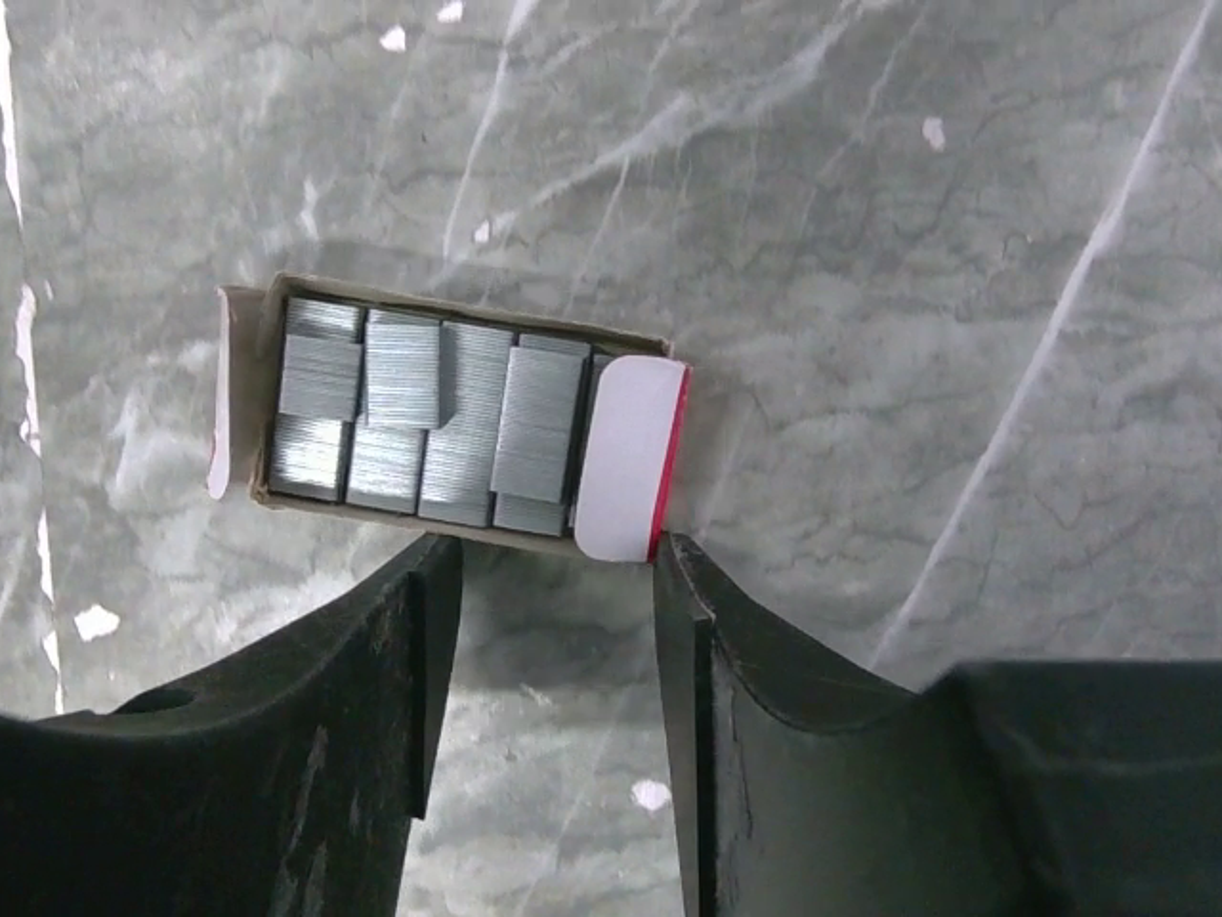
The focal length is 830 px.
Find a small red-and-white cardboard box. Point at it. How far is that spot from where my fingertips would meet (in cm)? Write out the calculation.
Where the fingertips would meet: pixel (555, 558), depth: about 14.9 cm
Small red-and-white cardboard box: pixel (636, 415), depth: about 13.8 cm
Ahead = object depth - fingertip depth = 13.8 - 14.9 = -1.1 cm
Right of the fingertips: about 1.4 cm
Down from the fingertips: about -2.5 cm
Distance = sqrt(ahead^2 + right^2 + down^2) = sqrt((-1.1)^2 + 1.4^2 + (-2.5)^2) = 3.1 cm
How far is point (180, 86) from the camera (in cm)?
14.3
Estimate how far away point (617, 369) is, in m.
0.137
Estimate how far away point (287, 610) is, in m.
0.157
